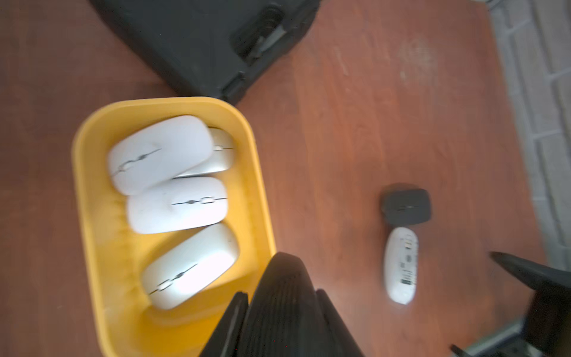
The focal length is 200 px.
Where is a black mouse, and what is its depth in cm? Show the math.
Position in the image: (407, 210)
Opposite edges: (404, 190), (408, 225)
Size in pixels = √((408 - 404)² + (225 - 190)²) = 35 px
Physical size ≈ 5.9 cm
Depth = focal length · physical size / size in pixels = 200 · 5.9 / 35 = 33.7 cm
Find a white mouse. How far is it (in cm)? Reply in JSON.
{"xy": [183, 203], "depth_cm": 23.8}
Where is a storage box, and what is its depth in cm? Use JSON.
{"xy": [139, 330], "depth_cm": 21.4}
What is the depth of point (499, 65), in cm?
53.4
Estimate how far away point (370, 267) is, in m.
0.338
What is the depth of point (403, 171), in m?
0.386
